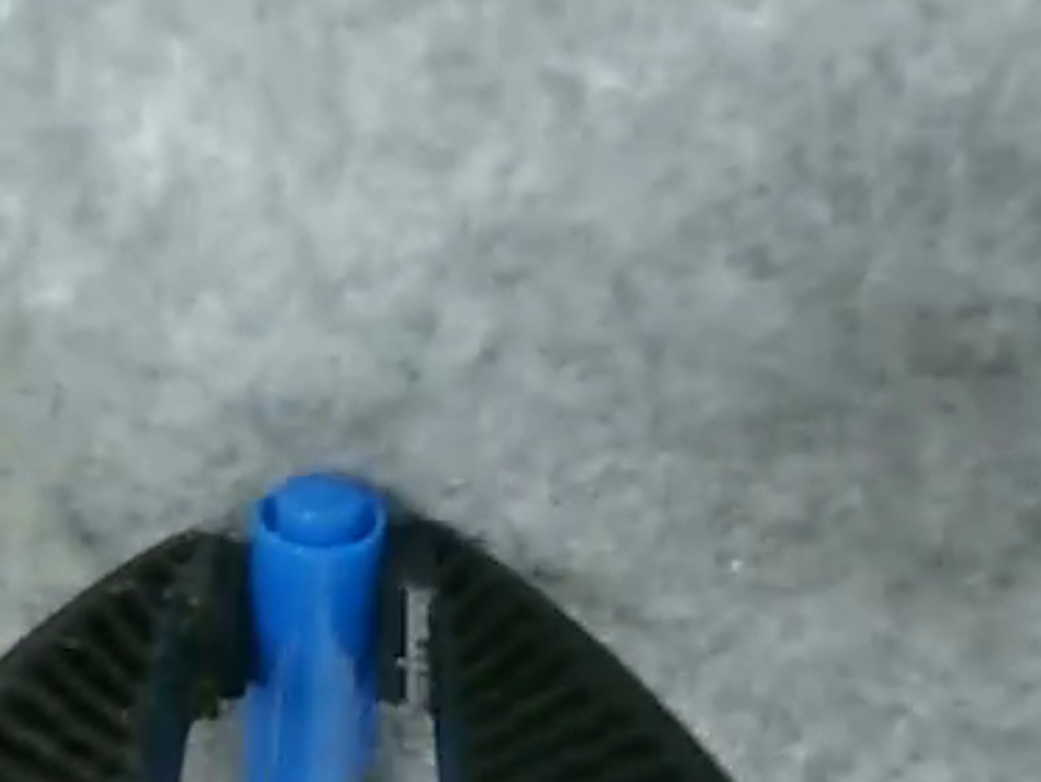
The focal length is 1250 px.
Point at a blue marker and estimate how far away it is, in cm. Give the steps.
Location: (315, 527)
Edge pixels: (243, 774), (360, 779)
Size in the image = √((360 - 243)² + (779 - 774)²) = 117 px
Actual size ≈ 1.1 cm
Distance = focal length · actual size / size in the image = 1250 · 1.1 / 117 = 11.8 cm
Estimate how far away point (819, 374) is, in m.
0.105
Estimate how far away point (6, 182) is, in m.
0.099
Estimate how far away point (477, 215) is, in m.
0.099
